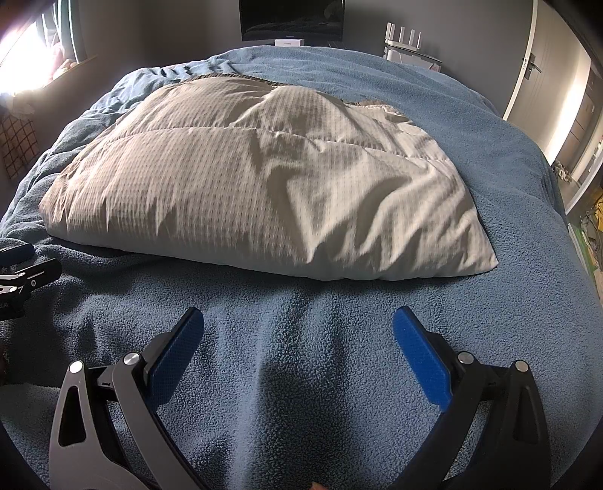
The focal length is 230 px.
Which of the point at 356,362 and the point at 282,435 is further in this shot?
the point at 356,362

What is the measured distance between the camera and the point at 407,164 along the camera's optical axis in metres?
0.190

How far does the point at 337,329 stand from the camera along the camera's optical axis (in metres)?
0.154

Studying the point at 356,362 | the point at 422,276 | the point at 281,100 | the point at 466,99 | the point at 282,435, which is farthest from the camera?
the point at 466,99

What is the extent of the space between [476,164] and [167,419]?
20.41 inches

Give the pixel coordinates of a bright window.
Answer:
(22, 63)

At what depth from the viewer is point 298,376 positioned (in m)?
0.133

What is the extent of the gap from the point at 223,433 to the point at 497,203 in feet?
1.109

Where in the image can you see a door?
[527,65]

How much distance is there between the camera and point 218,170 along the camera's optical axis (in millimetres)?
163

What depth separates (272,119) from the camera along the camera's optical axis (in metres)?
0.198

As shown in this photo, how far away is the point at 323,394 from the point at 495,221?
213 millimetres

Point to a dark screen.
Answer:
(292,19)

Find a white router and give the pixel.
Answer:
[405,45]

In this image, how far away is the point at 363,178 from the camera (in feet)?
0.575

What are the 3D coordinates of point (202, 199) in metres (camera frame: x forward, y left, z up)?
(0.157, 0.072, 0.034)

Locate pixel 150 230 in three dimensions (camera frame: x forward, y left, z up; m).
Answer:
(0.158, 0.120, 0.012)

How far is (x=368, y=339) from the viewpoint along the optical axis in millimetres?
148

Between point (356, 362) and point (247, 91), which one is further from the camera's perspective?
point (247, 91)

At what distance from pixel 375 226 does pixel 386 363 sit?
97 millimetres

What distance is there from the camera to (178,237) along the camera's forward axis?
159 mm
